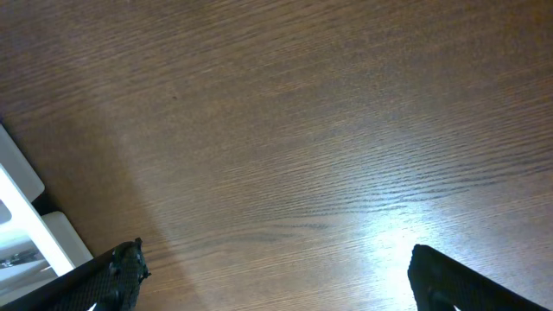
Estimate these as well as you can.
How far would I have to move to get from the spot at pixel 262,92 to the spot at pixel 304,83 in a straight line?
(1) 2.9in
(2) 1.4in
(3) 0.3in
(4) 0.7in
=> (2)
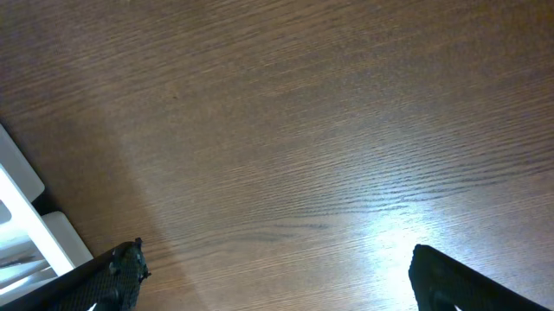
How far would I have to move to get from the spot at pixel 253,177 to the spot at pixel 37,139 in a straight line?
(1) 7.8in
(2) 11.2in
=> (1)
